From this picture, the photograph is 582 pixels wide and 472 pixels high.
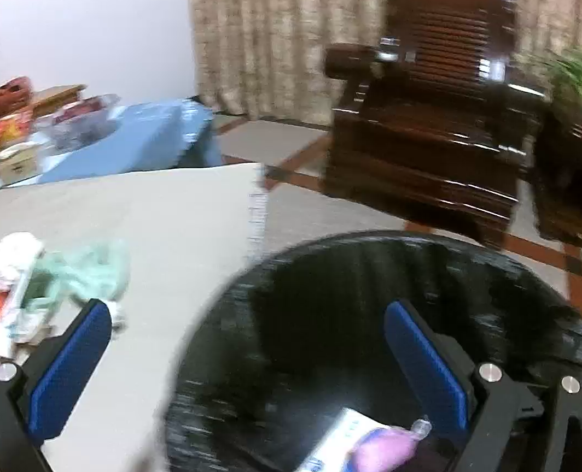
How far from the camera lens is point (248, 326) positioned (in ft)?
0.890

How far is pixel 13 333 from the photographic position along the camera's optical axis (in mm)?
231

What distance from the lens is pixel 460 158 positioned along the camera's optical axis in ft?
3.385

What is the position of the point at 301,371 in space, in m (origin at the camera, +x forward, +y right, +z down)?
(0.320, 0.013, 0.137)

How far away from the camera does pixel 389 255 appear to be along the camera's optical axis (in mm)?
346

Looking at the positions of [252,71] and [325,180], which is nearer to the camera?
[325,180]

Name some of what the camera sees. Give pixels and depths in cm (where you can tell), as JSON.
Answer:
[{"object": "white box", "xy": [335, 459], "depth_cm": 22.7}, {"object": "dark wooden armchair", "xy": [428, 126], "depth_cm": 112.6}, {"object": "pink mask", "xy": [384, 451]}, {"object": "black-lined bin", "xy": [357, 290], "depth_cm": 34.8}]

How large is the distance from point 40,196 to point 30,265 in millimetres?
308

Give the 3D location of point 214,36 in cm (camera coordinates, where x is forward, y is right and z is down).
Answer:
(214.5, -53.8, -149.0)

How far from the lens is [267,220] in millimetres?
1301

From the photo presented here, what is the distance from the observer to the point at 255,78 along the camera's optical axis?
2186 millimetres

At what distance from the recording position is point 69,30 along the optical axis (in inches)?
53.51

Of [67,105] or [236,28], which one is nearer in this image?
[67,105]

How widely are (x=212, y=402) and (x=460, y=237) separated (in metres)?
1.185

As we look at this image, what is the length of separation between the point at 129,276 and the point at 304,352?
21.0 centimetres

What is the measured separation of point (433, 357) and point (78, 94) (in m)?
1.738

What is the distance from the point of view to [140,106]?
3.209 feet
